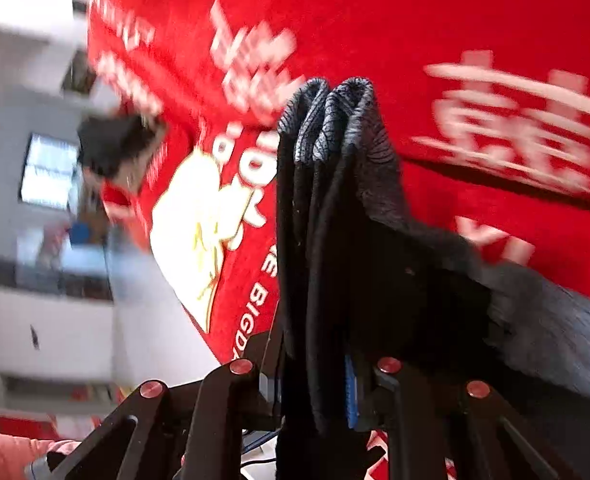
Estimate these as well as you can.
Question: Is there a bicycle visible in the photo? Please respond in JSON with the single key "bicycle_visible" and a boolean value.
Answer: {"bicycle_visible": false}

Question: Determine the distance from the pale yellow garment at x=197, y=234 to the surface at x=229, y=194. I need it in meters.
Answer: 0.146

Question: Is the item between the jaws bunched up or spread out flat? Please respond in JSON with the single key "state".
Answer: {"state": "bunched up"}

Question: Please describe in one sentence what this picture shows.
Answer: A black gripper is holding a bunched piece of dark fabric in front of red material printed with white lettering, with a pale yellow cloth nearby and a room blurred in the background.

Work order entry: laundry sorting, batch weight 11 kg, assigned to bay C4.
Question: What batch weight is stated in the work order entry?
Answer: 11 kg

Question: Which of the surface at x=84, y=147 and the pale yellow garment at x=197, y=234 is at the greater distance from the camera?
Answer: surface at x=84, y=147

